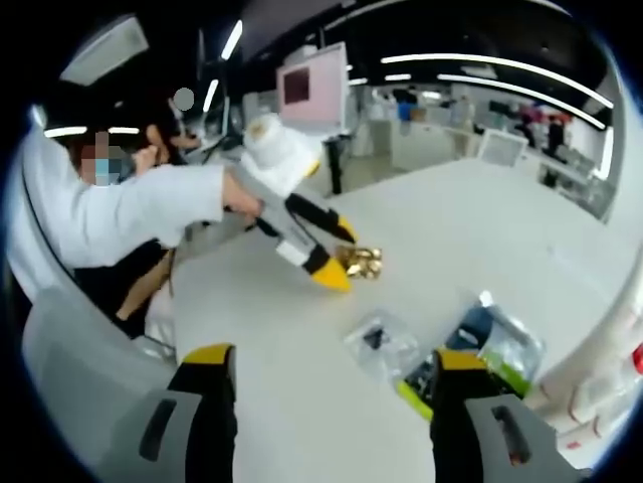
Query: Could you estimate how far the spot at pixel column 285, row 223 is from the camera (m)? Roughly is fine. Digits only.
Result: 0.22
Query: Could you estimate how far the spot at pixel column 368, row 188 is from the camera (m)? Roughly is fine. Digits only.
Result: 0.50
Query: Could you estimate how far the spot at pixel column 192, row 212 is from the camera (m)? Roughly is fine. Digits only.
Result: 0.20
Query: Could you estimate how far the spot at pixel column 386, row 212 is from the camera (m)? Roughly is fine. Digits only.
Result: 0.40
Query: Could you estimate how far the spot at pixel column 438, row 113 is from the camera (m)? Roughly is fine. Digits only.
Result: 2.10
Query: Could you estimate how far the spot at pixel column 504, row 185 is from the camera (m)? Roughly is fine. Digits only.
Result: 0.51
